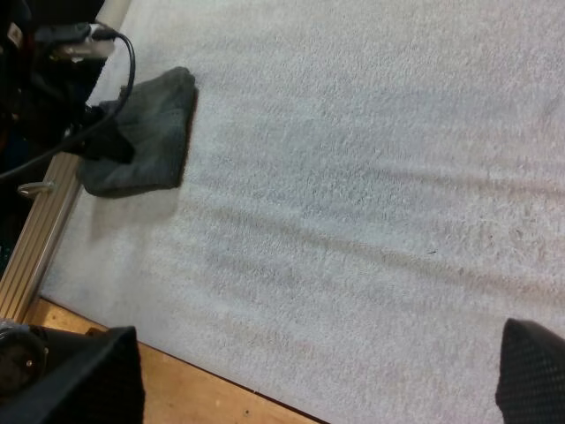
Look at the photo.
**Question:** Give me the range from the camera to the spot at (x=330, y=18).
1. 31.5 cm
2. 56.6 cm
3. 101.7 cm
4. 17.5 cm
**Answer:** 2

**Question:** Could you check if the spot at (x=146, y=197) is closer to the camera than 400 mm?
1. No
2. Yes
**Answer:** 1

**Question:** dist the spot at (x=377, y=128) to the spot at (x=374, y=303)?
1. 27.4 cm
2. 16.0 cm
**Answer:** 2

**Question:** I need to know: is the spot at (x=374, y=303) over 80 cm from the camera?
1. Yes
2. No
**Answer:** 2

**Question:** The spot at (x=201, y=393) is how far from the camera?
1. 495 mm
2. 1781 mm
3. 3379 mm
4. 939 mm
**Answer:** 1

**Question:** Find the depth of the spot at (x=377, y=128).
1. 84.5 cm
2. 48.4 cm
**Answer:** 2

